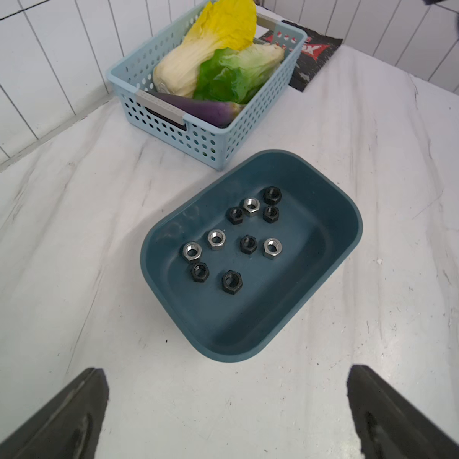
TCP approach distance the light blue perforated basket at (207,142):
30 cm
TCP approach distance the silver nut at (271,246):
23 cm
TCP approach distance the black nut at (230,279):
19 cm
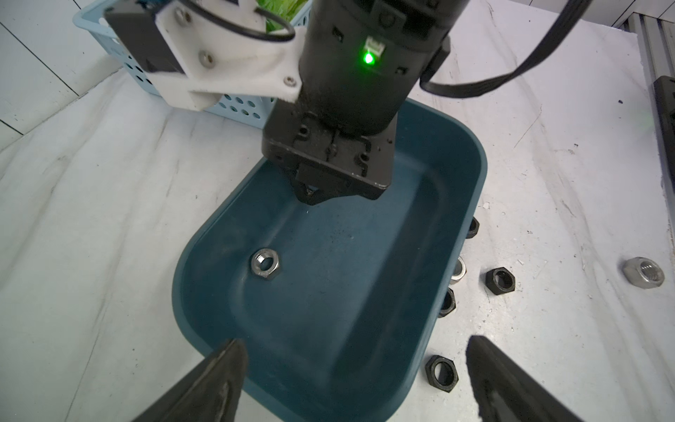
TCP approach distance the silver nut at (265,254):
11 cm
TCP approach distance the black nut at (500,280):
10 cm
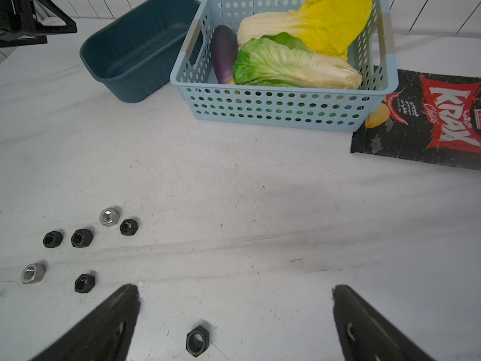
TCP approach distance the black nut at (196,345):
7 cm
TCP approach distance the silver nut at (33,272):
14 cm
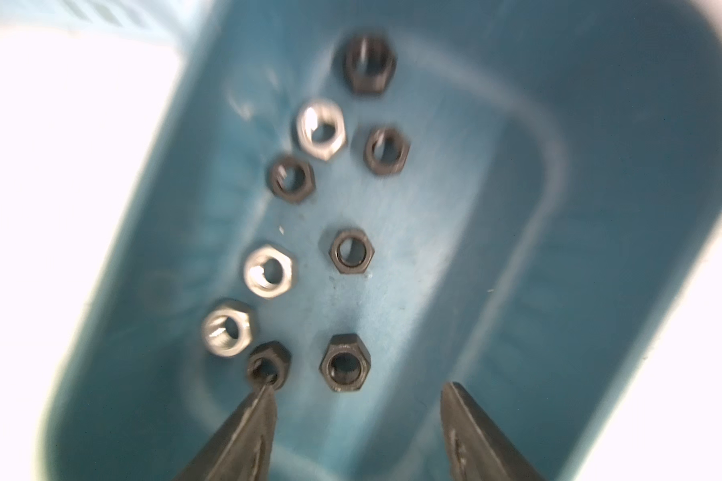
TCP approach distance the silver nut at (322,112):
8 cm
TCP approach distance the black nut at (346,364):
4 cm
